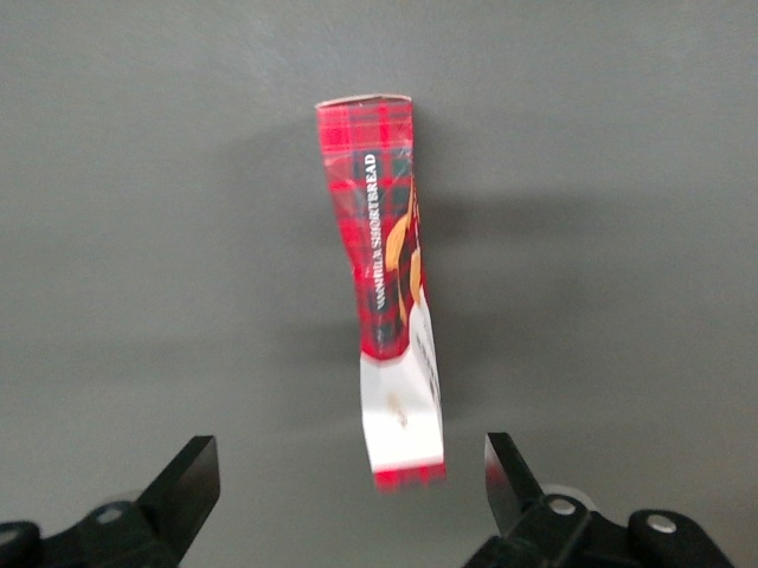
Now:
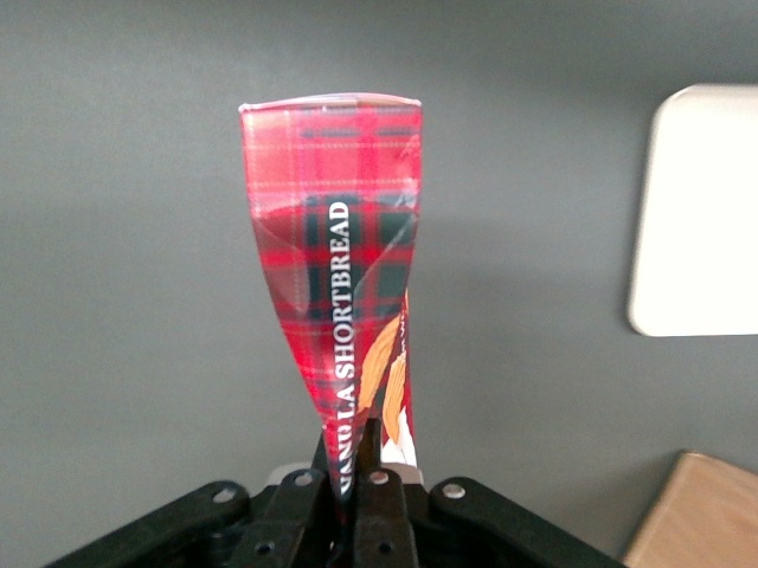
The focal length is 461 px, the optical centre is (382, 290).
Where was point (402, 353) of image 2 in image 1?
moved
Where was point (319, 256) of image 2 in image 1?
moved
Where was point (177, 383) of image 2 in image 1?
[207, 383]
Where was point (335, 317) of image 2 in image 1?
moved
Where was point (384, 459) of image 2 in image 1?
moved
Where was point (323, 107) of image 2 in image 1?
moved
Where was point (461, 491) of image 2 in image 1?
on the gripper
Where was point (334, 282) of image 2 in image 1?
moved
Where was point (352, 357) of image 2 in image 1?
moved
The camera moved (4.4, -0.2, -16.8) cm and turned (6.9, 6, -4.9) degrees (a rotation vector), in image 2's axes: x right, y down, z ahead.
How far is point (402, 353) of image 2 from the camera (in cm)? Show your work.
In image 1: it moved, so can't triangulate
Depth ≈ 15.3 cm
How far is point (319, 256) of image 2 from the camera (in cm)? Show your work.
In image 1: it moved, so can't triangulate
Depth ≈ 10.1 cm
